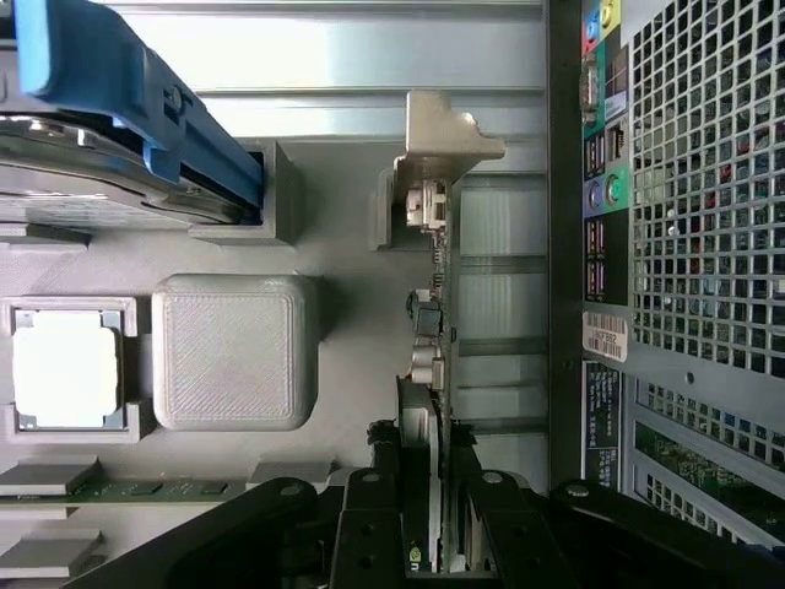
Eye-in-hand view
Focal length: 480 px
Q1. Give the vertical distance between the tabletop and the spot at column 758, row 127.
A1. 4.4 inches

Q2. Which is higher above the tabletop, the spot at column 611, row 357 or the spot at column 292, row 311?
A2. The spot at column 292, row 311

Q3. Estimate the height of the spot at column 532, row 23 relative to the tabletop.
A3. 0.0 inches

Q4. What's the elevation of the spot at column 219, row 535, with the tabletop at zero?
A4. 5.7 inches

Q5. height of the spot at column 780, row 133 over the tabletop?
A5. 4.7 inches

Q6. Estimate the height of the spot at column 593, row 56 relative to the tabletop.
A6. 1.2 inches

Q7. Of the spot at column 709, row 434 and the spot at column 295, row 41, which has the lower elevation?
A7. The spot at column 295, row 41

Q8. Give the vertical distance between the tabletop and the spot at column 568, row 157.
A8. 0.7 inches

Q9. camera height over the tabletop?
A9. 9.0 inches

